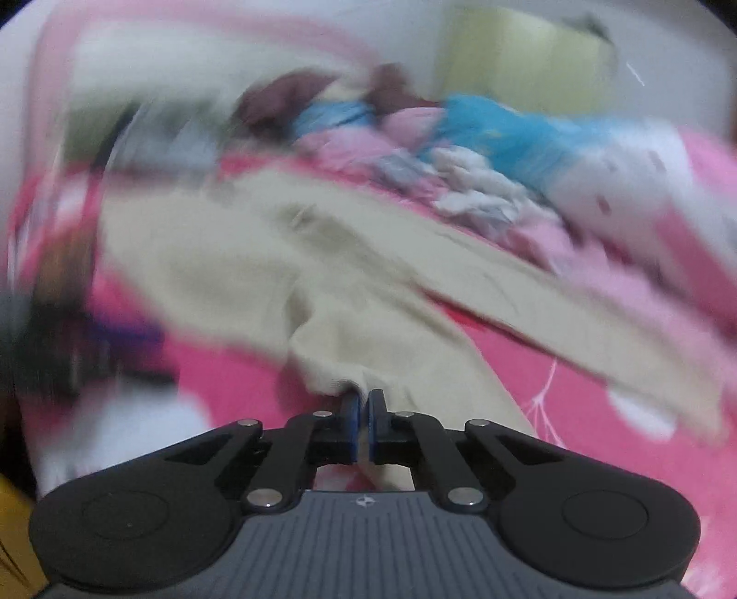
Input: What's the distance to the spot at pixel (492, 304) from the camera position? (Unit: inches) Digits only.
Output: 13.7
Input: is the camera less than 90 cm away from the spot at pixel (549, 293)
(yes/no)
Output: Yes
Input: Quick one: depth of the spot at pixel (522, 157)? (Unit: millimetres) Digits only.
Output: 613
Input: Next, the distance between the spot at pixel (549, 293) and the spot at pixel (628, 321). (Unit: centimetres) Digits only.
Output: 13.3
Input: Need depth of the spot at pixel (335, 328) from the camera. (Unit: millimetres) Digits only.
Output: 209
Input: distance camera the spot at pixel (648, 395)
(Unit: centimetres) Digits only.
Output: 25.9
